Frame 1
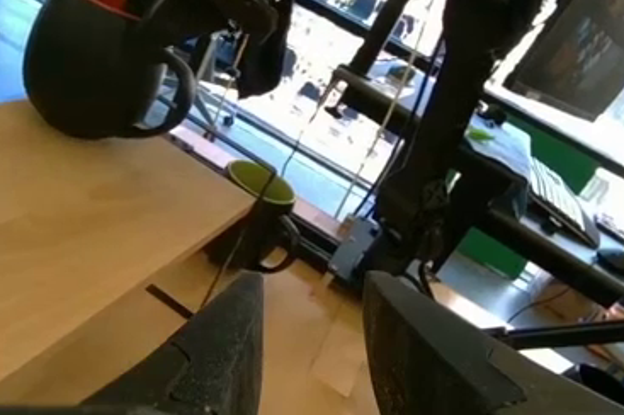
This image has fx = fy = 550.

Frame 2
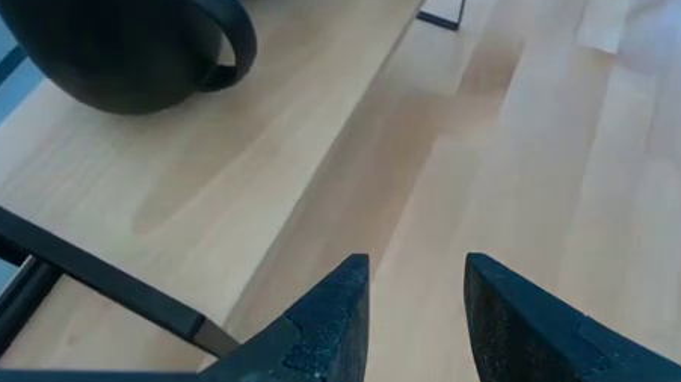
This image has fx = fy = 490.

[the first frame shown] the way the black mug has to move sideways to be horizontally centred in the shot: right.
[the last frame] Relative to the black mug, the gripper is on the right.
